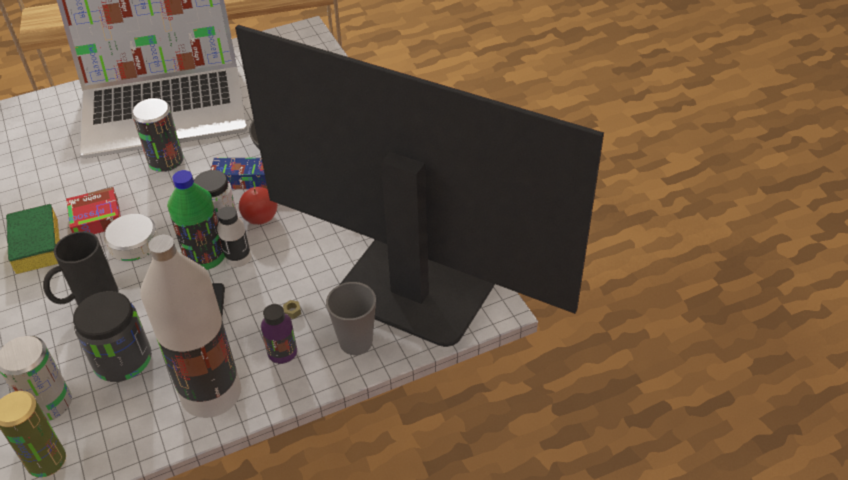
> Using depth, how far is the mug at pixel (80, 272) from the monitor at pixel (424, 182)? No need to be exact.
About 0.5 metres
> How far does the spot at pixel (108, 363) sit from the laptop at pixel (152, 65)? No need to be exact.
About 0.8 metres
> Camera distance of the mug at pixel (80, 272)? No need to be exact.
About 1.4 metres
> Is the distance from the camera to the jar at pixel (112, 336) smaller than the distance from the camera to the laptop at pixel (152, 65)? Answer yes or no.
Yes
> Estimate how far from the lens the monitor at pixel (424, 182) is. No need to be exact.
About 1.3 metres
